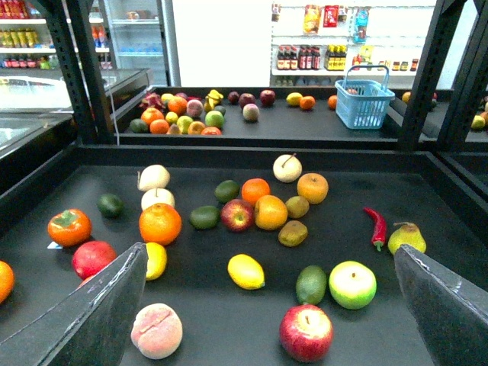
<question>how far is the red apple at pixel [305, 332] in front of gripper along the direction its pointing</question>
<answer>About 21.4cm</answer>
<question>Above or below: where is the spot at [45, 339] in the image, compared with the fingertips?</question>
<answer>Below</answer>
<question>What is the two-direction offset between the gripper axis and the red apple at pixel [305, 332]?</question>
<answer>8.5cm right, then 35.8cm down</answer>
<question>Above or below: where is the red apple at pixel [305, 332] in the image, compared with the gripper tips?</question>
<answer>Below</answer>
